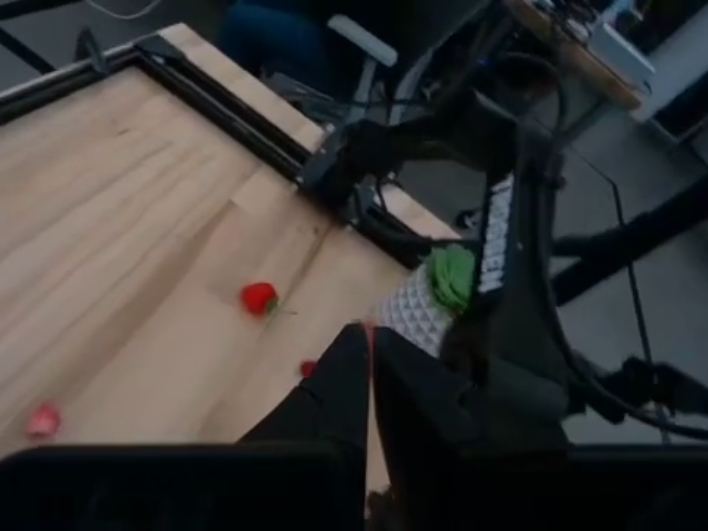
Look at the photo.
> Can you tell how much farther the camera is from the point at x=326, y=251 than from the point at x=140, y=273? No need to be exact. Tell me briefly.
About 197 millimetres.
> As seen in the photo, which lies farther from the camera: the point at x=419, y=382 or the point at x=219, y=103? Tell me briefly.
It's the point at x=219, y=103.
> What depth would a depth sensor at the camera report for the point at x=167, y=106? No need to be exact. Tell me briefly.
Approximately 707 millimetres.
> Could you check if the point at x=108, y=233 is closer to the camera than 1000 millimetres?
Yes
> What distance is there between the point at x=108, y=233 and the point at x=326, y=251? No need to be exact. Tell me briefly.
approx 307 millimetres
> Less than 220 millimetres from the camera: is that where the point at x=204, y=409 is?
No
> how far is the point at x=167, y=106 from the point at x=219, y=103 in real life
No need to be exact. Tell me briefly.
About 87 millimetres apart.
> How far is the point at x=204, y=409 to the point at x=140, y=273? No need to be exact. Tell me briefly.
Best guess: 170 millimetres.
